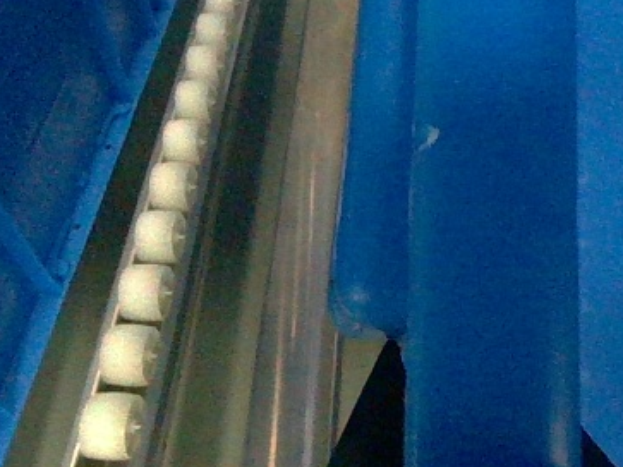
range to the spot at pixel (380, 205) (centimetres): 7.7
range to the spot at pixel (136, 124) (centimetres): 47.9
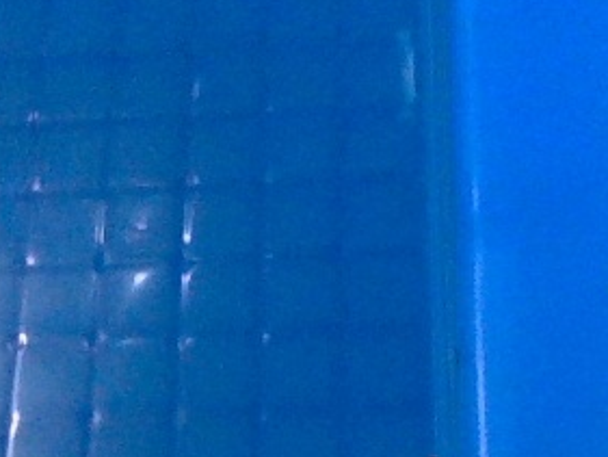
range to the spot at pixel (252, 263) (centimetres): 24.0
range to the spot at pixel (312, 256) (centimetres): 23.8
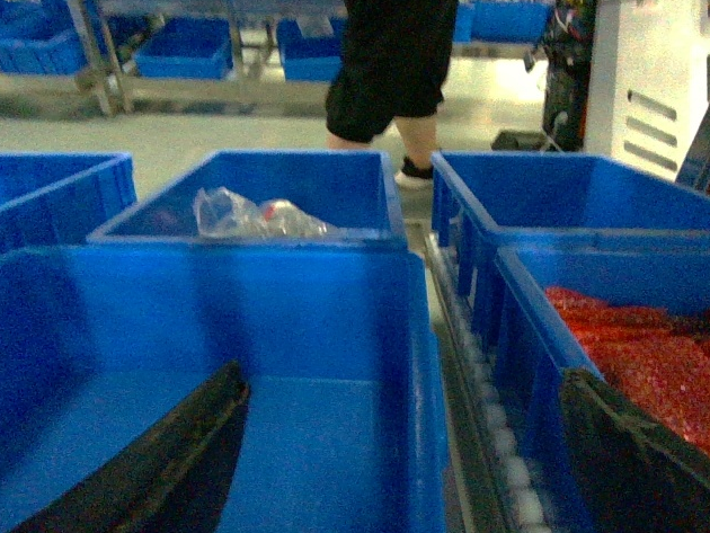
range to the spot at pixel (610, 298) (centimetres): 49.7
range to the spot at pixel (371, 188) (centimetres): 92.5
